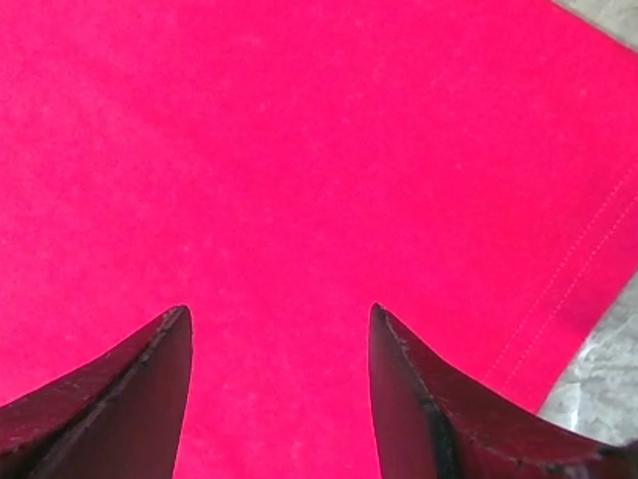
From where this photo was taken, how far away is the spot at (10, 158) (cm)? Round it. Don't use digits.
Twenty-six centimetres
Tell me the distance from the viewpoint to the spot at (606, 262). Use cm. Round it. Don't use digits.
Twenty-one centimetres
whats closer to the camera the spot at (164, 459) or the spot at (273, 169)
The spot at (164, 459)
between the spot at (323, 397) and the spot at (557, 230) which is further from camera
The spot at (323, 397)
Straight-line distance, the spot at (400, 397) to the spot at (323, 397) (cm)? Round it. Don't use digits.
Sixteen centimetres
